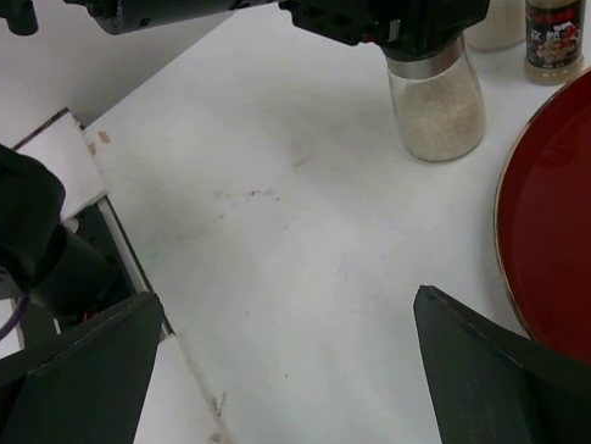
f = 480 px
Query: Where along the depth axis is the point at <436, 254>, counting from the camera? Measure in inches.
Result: 12.4
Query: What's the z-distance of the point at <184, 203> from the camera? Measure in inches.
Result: 17.4
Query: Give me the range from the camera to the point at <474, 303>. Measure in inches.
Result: 11.3
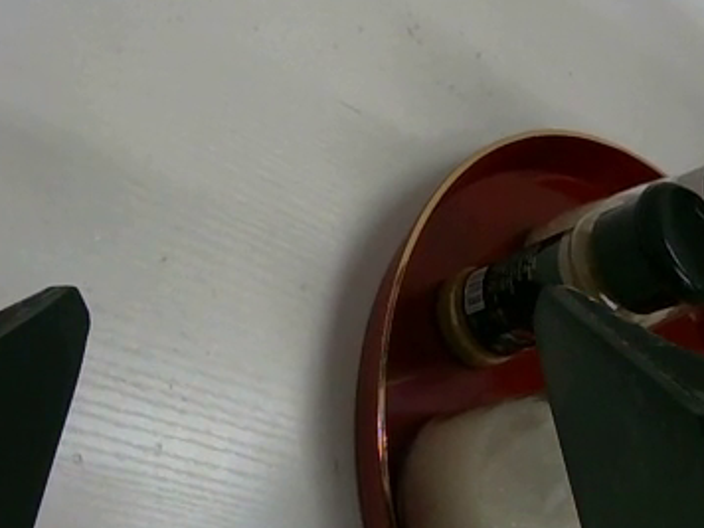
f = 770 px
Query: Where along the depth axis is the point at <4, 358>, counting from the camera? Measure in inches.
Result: 4.6
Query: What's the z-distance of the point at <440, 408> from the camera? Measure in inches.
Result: 11.9
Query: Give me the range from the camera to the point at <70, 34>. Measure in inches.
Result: 10.3
